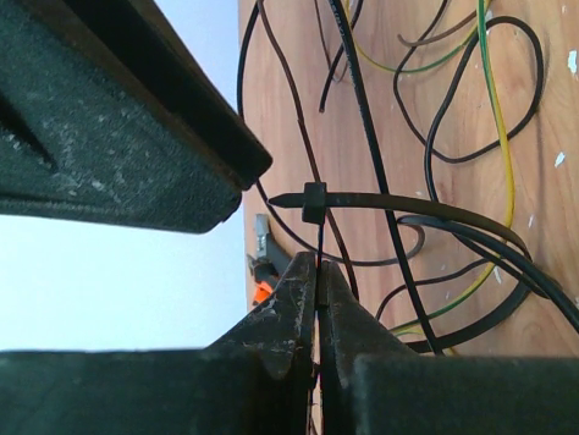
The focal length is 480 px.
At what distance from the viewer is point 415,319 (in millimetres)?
208

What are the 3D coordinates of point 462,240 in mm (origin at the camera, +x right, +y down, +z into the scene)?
(64, 8, 173)

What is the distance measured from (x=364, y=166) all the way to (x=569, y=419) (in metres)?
0.24

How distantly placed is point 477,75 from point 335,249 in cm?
16.6

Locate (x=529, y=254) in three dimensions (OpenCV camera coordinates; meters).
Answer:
(0.073, 0.011, 0.140)

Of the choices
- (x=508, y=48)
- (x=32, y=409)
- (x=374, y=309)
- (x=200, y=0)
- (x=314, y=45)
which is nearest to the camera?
(x=32, y=409)

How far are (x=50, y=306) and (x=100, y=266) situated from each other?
7.4 centimetres

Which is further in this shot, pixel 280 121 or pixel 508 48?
pixel 280 121

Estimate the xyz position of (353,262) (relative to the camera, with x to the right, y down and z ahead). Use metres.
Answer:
(0.038, 0.026, 0.279)

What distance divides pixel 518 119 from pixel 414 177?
68 mm

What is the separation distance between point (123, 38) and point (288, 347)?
7.6 centimetres

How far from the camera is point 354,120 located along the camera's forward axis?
27.7 cm

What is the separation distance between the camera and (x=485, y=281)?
16.3 centimetres

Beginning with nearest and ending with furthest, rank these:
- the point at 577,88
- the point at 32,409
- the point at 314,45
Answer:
the point at 32,409
the point at 577,88
the point at 314,45

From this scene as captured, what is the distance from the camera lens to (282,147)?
0.45 metres

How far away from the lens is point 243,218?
68.4 cm

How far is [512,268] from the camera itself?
0.15 metres

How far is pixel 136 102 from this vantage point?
89mm

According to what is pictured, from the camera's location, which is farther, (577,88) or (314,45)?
(314,45)

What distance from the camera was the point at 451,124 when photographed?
0.596 ft

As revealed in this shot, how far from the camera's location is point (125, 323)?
63.2 cm

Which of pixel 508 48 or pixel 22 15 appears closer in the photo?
pixel 22 15
